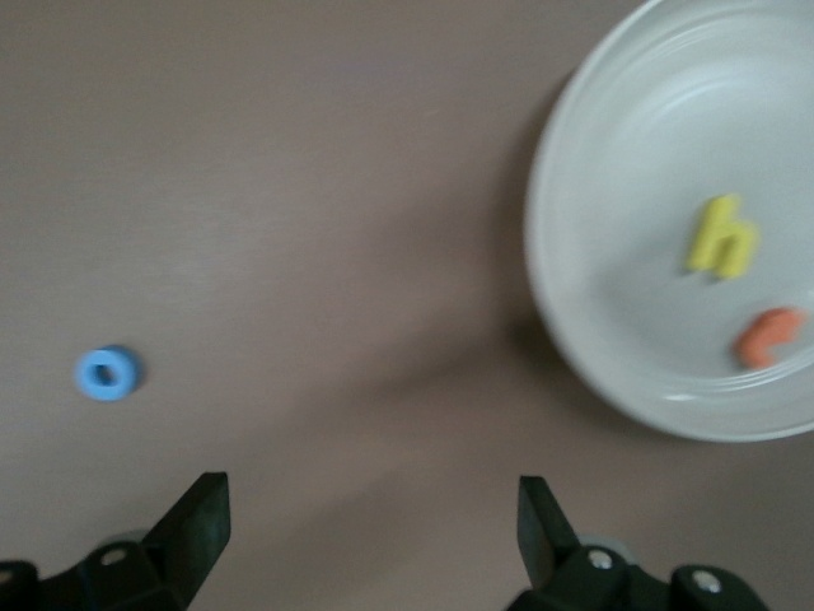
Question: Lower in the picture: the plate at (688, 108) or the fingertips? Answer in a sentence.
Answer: In the picture, the fingertips appear lower than the plate at (688, 108).

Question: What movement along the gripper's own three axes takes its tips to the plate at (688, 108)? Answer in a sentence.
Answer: Measured from the fingertips in the gripper frame, the plate lies 13.3cm right, 14.0cm up and 6.4cm forward.

